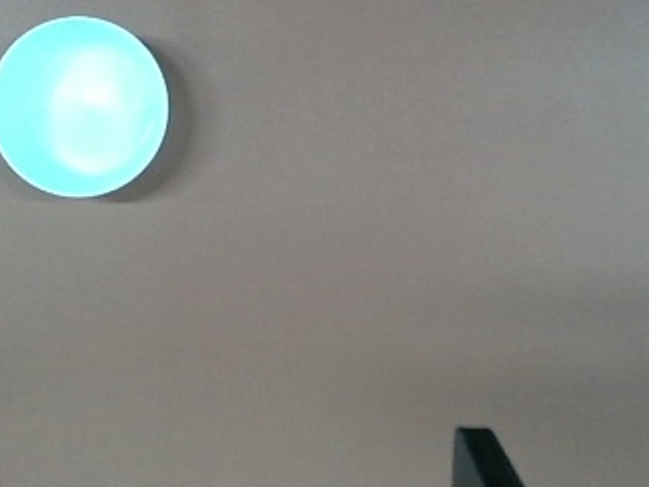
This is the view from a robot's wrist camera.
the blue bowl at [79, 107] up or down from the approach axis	up
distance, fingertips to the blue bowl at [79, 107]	16.6 in
